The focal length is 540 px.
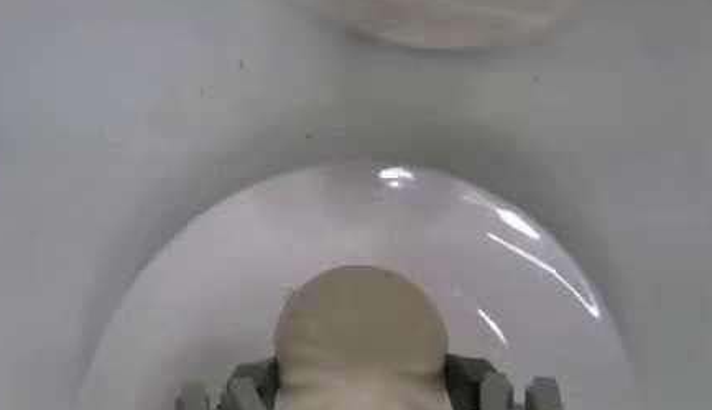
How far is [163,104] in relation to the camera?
33.5 cm

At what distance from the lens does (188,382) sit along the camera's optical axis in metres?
0.302

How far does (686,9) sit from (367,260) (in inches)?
11.25

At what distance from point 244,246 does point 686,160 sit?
0.298 metres

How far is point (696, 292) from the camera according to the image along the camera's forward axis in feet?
1.164

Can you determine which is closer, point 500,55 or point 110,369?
point 110,369

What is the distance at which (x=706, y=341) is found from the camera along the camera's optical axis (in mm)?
350

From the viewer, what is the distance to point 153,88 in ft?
1.101

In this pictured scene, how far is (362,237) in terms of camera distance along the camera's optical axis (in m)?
0.324

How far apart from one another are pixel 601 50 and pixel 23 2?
14.54 inches

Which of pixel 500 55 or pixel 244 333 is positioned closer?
pixel 244 333

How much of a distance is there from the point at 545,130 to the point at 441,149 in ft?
0.234

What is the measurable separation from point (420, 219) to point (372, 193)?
33 mm

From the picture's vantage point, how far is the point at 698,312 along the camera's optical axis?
0.353 meters

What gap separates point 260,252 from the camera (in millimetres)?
313

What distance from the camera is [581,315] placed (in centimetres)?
32.1

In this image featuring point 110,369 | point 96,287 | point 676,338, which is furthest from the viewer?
point 676,338

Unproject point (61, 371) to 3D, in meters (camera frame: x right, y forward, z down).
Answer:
(-0.170, 0.301, 0.095)

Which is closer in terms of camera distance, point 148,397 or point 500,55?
point 148,397

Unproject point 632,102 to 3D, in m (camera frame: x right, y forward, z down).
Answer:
(0.185, 0.372, -0.068)

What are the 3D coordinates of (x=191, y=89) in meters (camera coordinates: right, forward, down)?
(-0.101, 0.338, -0.070)

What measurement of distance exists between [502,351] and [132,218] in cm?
23.8

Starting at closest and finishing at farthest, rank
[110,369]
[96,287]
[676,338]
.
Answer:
[110,369], [96,287], [676,338]
